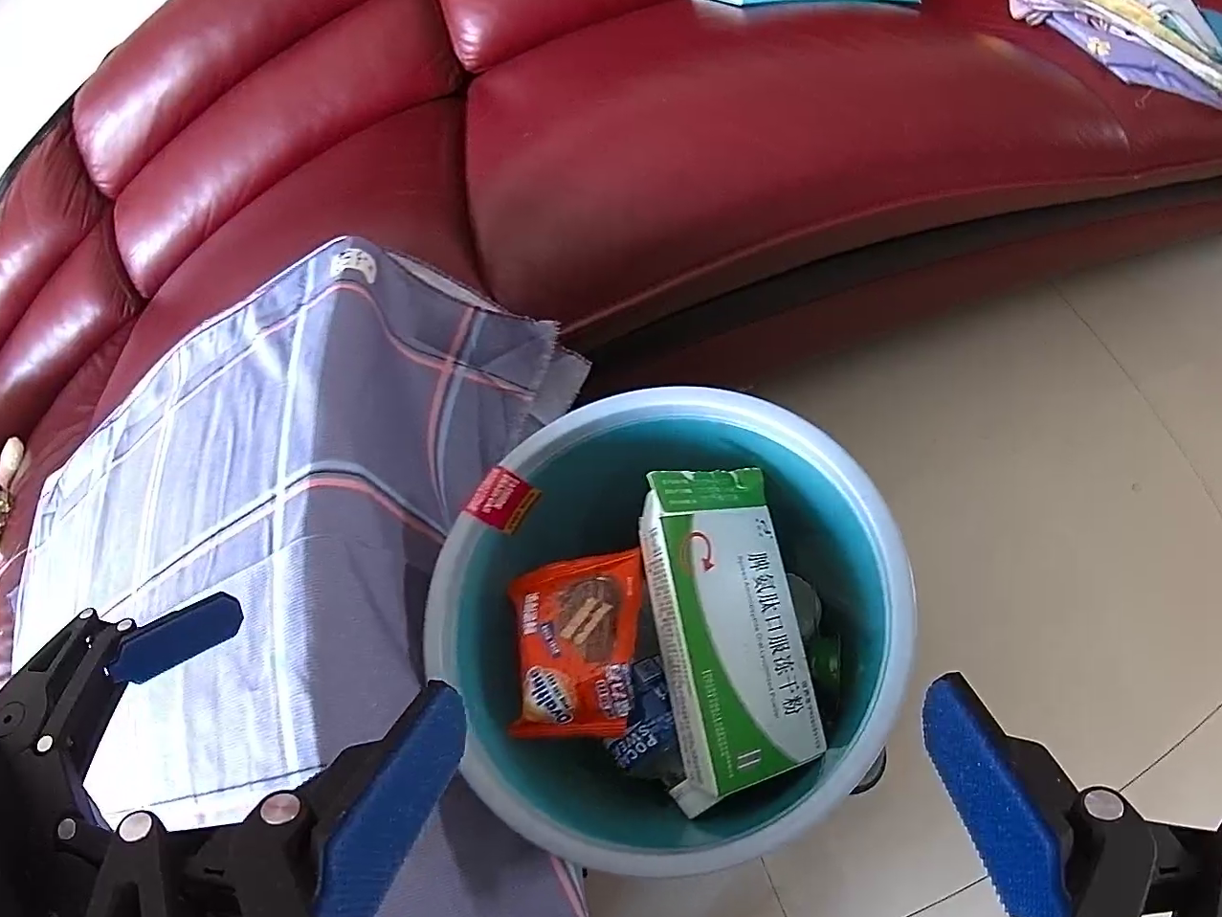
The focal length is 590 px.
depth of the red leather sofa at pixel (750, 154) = 43 centimetres
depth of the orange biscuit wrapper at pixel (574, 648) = 28 centimetres
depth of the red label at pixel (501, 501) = 30 centimetres
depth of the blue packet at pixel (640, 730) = 29 centimetres
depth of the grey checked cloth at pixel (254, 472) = 27 centimetres
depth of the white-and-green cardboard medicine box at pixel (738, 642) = 29 centimetres
